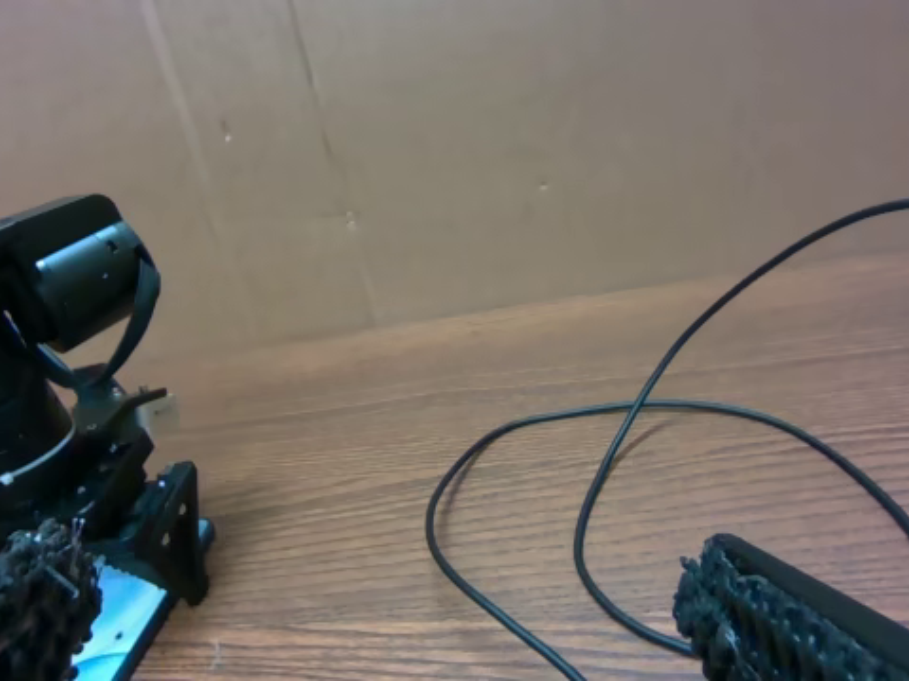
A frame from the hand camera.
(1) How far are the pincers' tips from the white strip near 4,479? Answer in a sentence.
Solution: The gap between the jaw tips and the white strip near 4,479 is about 26.9 cm.
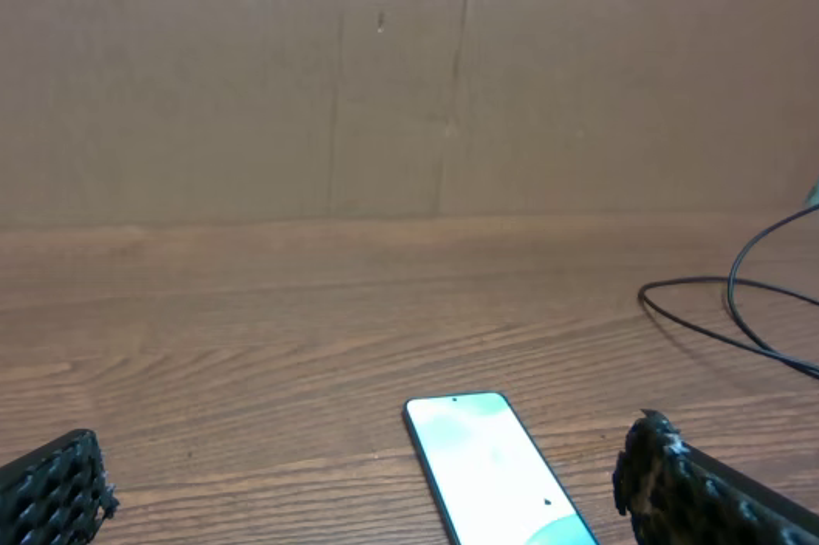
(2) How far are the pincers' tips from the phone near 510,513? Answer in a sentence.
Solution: The gap between the jaw tips and the phone near 510,513 is about 22.5 cm.
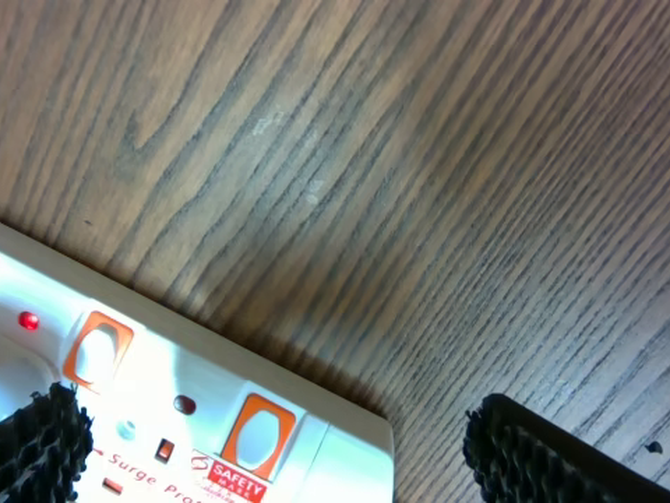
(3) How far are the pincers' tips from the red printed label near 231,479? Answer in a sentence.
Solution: The gap between the jaw tips and the red printed label near 231,479 is about 5.0 cm.
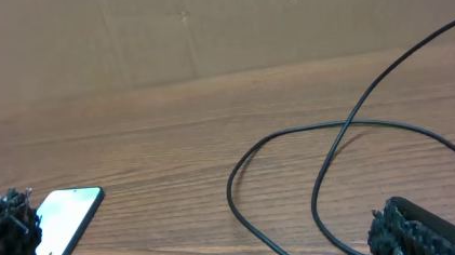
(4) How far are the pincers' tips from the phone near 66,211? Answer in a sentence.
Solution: The gap between the jaw tips and the phone near 66,211 is about 35.2 cm.
